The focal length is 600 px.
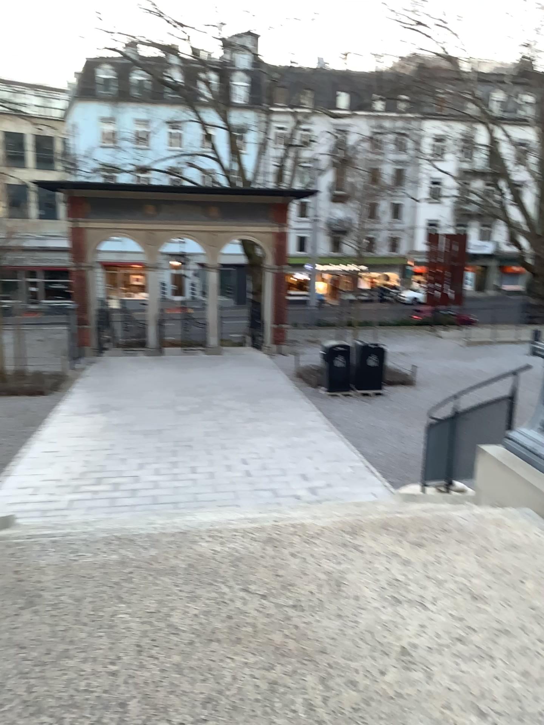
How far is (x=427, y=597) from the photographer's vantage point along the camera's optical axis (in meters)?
2.72

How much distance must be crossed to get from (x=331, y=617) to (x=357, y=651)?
0.23m

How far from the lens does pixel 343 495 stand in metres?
4.08

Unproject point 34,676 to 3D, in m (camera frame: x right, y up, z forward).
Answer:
(-0.86, -1.17, 2.18)

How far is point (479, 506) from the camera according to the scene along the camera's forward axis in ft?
12.2

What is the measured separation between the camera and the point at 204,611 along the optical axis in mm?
2582

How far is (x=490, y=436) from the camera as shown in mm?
4535

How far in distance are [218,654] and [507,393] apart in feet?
10.6

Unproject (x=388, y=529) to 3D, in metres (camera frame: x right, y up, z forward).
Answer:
(0.65, -0.98, 3.35)

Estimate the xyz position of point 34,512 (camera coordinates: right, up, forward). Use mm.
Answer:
(-1396, -932, 3547)

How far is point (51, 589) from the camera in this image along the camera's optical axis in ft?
8.97

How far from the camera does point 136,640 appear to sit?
2.38 meters

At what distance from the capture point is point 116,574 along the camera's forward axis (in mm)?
2852

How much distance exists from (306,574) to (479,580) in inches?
32.4

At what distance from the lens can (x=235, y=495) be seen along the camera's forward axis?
3902 mm

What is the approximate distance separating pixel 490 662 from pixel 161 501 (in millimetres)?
2101
